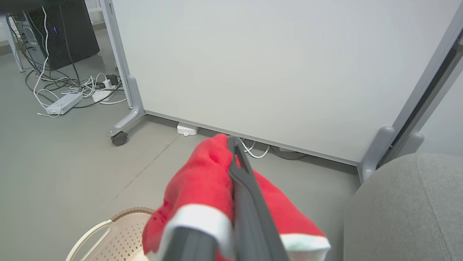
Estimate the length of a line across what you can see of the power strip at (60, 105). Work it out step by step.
True size ≈ 20.7 cm
Edge pixels: (49, 114), (79, 93)
Apparent size = sqrt((79 - 49)^2 + (114 - 93)^2) = 37 px
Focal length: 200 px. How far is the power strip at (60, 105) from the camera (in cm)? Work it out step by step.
Distance from the camera = focal length * true size / apparent size = 200 * 20.7 / 37 = 111.9 cm
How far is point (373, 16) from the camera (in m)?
0.438
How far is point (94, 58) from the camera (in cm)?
184.1
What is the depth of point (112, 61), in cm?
176.7
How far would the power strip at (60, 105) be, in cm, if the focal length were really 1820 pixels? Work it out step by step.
Distance from the camera = focal length * true size / apparent size = 1820 * 20.7 / 37 = 1018.2 cm
